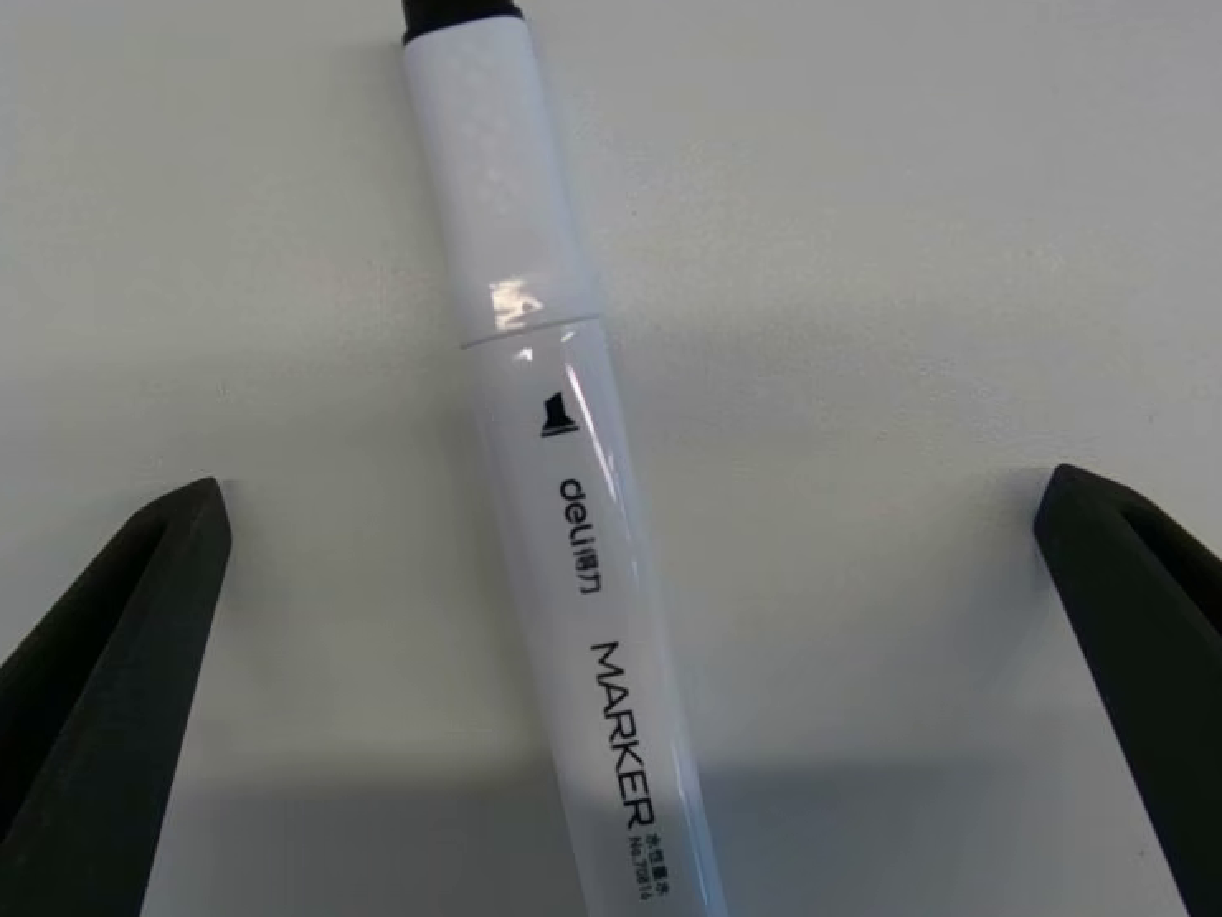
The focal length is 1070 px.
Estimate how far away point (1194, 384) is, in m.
0.13
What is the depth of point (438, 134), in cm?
11.0
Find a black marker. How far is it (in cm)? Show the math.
Pixel: (570, 584)
Endpoints: (507, 564), (639, 536)
Span in the image = √((639 − 507)² + (564 − 536)²) = 135 px
Real span ≈ 1.5 cm
Depth = focal length × real span / span in the image = 1070 × 1.5 / 135 = 11.9 cm
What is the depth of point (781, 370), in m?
0.13
